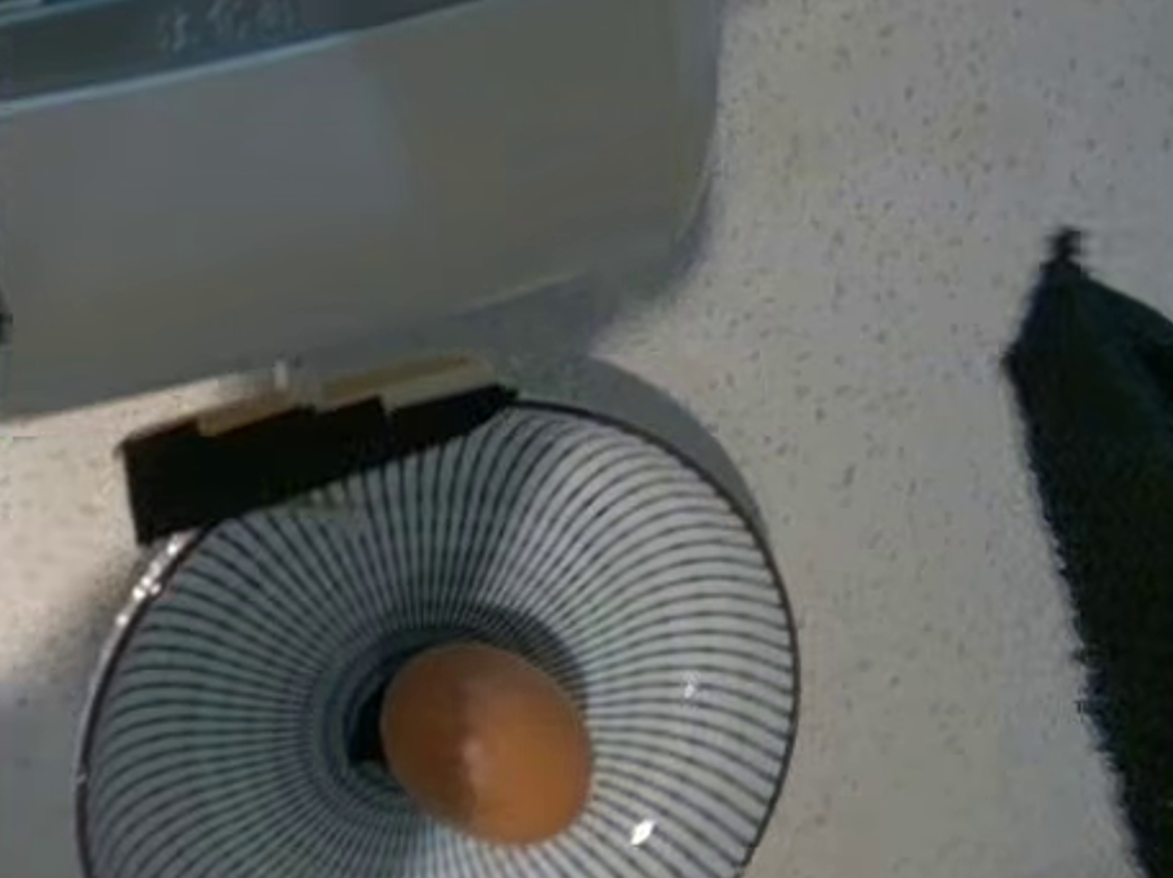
Q1. Which has less clearance from the photo's top edge, the egg at <483, 730> or the toaster?
A1. the toaster

Q2. Would the egg at <483, 730> need a longer hook than the toaster to pull it in to the camera?
A2. yes

Q3. If the gripper traveled in a straight line from the camera to each object, which trip would be shorter, the toaster or the egg at <483, 730>?
A3. the toaster

Q4. To find the toaster in a copy of this photo flipped top-to-bottom, should you look on the left or right?
A4. left

